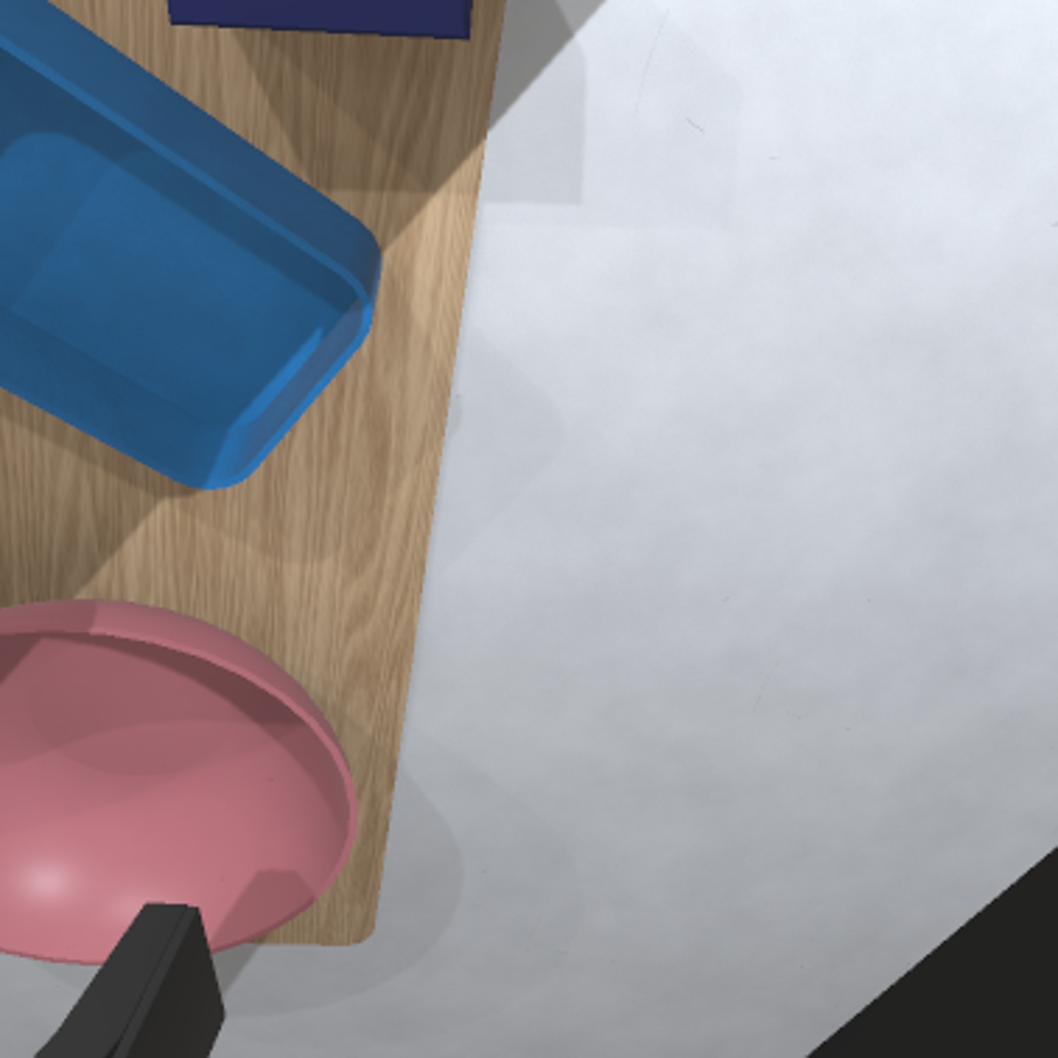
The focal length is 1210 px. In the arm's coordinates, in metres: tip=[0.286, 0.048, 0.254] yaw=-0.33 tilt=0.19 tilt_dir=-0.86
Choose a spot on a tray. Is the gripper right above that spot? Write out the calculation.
Tray: at (76, 228)
Spot straight below the gripper: (569, 114)
Error right in the image ≈ -0.153 m
Error up in the image ≈ -0.032 m
Image right, in the arm's axes = (cos(yaw), sin(yaw)) = (cos(-0.33), sin(-0.33)) = (0.946, -0.324)
Image up, in the arm's axes = (-sin(yaw), cos(yaw)) = (0.324, 0.946)
Move = error right * image right + error up * image up = -0.153 * (0.946, -0.324) + (-0.032) * (0.324, 0.946) = (-0.155, 0.019) m
Goal = tip + move = (0.286, 0.048) + (-0.155, 0.019) = (0.131, 0.067) m
Length of the move = sqrt((-0.155)^2 + 0.019^2) = 0.156 m
Lined up (within 0.02 m)? 0.156 >= 0.02, so no
